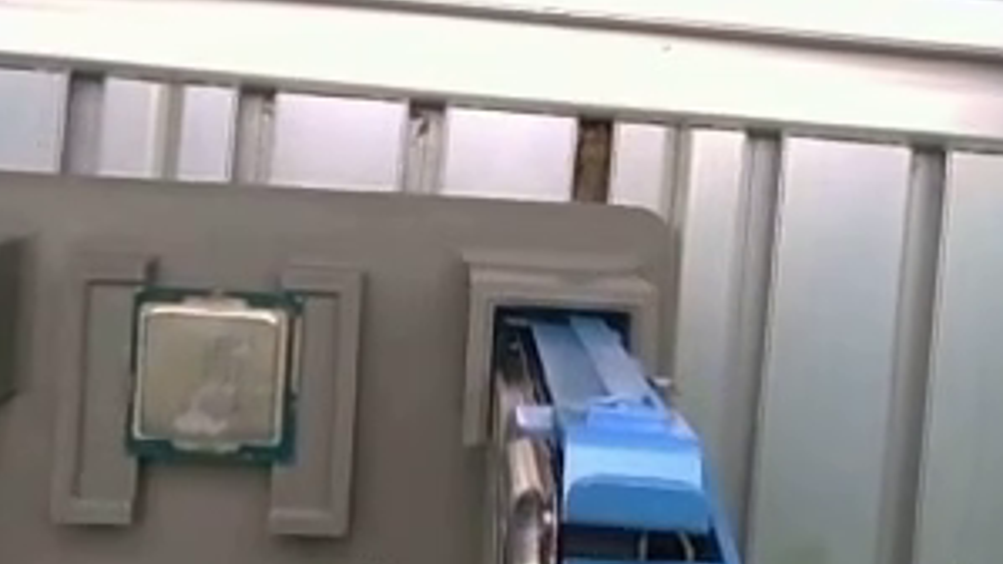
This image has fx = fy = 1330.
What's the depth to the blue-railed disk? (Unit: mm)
approx. 151 mm
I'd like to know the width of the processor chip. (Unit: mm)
approx. 36 mm
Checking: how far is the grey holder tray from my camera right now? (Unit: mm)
approx. 302 mm
